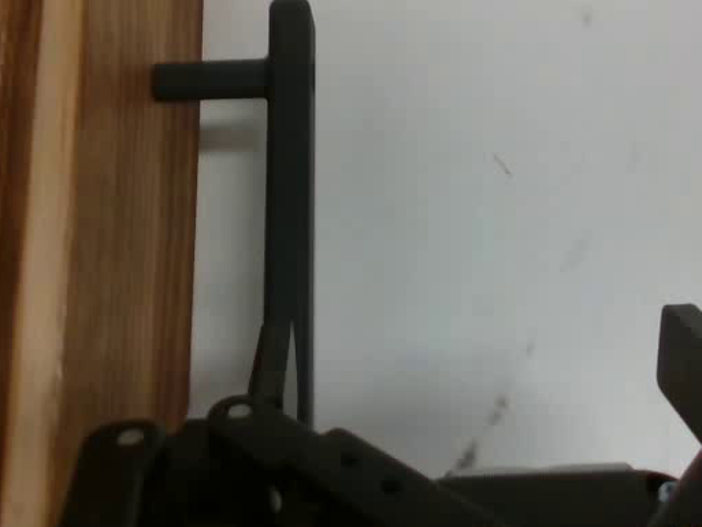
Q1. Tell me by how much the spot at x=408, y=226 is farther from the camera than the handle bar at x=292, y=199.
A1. About 2.1 inches

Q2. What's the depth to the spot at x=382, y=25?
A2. About 13.2 inches

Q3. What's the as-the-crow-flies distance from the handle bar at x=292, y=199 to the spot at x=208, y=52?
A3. About 4.4 inches

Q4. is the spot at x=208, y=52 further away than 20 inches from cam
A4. Nope

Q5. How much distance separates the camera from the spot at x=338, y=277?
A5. About 12.4 inches

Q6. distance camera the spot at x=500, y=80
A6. About 12.8 inches

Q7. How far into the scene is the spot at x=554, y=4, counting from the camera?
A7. About 13.0 inches

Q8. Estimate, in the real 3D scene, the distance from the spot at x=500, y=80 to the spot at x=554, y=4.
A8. About 1.5 inches

